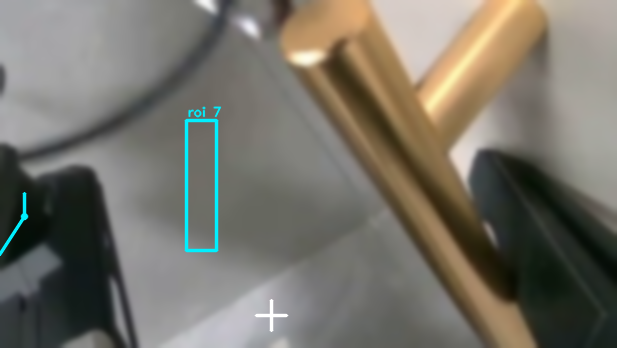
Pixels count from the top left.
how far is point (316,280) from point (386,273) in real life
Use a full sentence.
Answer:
The segment joining point (386,273) and point (316,280) has a length of 4.5 in.
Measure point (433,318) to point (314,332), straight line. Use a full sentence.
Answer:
Measured point to point, point (433,318) and point (314,332) are 7.1 in apart.
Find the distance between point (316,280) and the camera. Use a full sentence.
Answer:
Point (316,280) lies at roughly 37.3 in from the camera.
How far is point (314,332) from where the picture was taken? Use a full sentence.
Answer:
Seen from the camera, point (314,332) lies at a depth of 35.4 in.
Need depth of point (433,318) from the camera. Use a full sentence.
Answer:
The depth at point (433,318) is 32.2 in.
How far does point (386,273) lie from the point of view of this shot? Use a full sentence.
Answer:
The depth at point (386,273) is 35.4 in.
